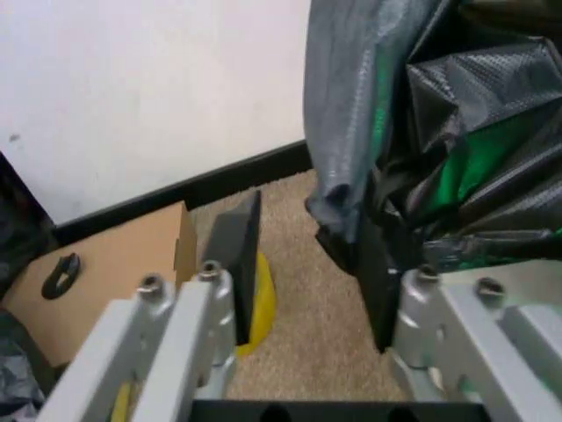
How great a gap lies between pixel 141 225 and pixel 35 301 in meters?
0.16

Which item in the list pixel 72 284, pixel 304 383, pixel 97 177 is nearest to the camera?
pixel 304 383

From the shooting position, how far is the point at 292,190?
1.760 ft

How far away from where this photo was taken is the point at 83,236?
548 mm

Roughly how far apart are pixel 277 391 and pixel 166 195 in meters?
0.35

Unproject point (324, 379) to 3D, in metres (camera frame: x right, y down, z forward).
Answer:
(0.053, 0.147, 0.335)

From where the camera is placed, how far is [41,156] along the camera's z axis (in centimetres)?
47.3

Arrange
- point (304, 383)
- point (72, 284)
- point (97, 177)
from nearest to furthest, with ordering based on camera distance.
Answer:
point (304, 383) < point (72, 284) < point (97, 177)

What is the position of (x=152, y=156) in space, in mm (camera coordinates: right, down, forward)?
(-226, -74, 506)

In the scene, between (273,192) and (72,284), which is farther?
(273,192)

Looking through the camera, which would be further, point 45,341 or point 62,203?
point 62,203

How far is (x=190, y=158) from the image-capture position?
1.706 ft

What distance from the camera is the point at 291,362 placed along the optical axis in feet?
1.16

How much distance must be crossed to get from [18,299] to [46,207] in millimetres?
145

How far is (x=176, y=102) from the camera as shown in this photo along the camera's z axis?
46.7 centimetres

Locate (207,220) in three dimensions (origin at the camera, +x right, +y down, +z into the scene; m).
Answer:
(-0.136, 0.011, 0.540)

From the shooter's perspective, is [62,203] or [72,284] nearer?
[72,284]

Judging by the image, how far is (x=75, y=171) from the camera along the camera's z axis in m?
0.49

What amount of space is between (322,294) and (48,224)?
1.695ft

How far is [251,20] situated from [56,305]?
41.7 centimetres

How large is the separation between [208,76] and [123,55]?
12.4 cm

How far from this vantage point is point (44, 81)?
422 millimetres

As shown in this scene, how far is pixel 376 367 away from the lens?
331 millimetres
